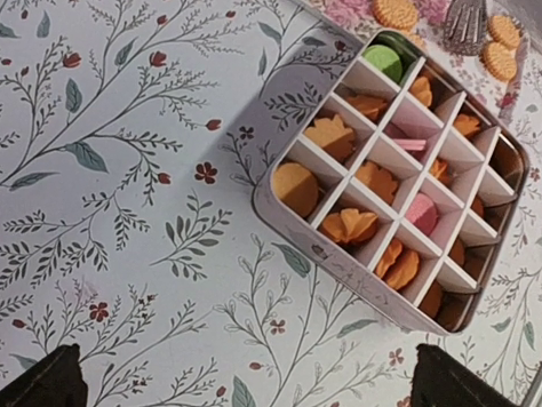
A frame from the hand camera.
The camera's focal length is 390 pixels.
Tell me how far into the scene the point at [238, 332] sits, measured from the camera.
268 millimeters.
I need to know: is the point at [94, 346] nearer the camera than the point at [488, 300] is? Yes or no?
Yes.
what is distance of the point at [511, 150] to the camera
299 millimeters.
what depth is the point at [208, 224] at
278 millimeters.
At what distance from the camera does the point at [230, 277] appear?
274 millimeters.
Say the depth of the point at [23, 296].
237 millimeters.
